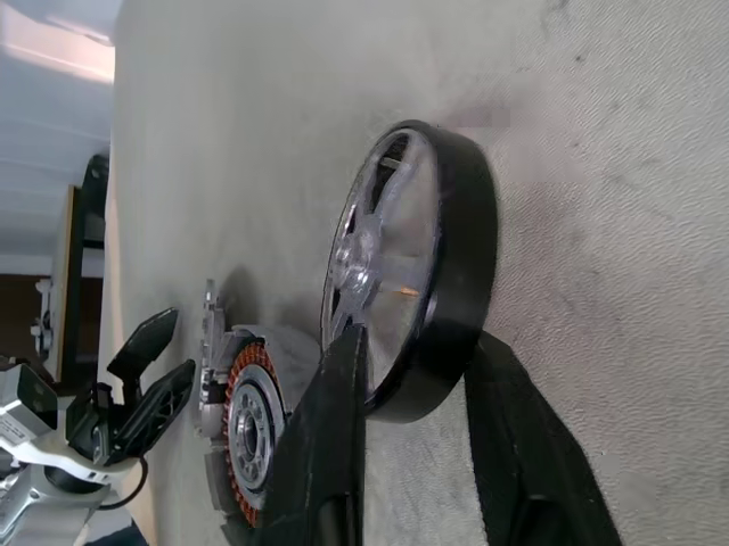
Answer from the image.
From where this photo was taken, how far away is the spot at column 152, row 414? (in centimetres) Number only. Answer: 30.9
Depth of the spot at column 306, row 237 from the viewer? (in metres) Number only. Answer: 0.215
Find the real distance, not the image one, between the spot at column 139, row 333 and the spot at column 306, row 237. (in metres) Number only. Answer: 0.217
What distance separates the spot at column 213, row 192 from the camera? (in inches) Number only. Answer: 12.6
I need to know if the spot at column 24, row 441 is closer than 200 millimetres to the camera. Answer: No
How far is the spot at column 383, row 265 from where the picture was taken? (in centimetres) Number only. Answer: 10.2
